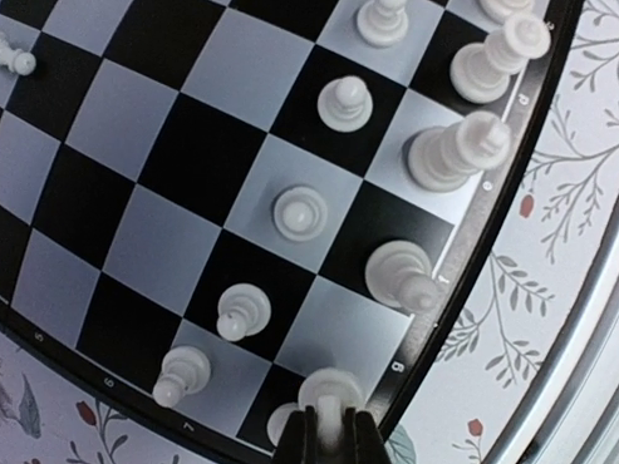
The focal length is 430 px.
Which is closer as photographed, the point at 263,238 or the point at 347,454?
the point at 347,454

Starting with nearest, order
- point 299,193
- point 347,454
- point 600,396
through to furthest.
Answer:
point 347,454 → point 299,193 → point 600,396

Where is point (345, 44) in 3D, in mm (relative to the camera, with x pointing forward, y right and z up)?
(122, 11, 57)

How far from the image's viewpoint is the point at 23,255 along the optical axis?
129 millimetres

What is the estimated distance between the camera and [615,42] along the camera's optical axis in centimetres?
13.4

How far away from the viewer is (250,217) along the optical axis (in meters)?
0.126

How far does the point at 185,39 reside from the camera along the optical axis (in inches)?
4.83

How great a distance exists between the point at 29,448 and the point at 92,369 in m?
0.079

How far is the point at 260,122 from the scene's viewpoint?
0.407 ft

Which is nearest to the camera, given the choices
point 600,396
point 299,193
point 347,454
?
point 347,454

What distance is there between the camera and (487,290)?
0.143 metres

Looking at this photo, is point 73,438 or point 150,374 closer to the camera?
point 150,374

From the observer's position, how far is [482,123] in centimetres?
8.3

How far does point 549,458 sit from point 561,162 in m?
0.125

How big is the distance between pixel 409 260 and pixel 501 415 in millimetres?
86

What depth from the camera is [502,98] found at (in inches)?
4.78

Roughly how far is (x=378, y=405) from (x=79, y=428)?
0.406ft

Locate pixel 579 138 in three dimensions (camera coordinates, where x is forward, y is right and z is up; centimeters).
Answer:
(13.8, 10.3, 3.5)

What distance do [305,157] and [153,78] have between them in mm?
55

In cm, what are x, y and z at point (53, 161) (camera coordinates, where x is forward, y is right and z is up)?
(12.6, -8.7, 2.3)

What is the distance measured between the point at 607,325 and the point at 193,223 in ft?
0.532

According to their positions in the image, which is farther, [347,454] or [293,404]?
[293,404]

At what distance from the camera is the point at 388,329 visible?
12.7cm
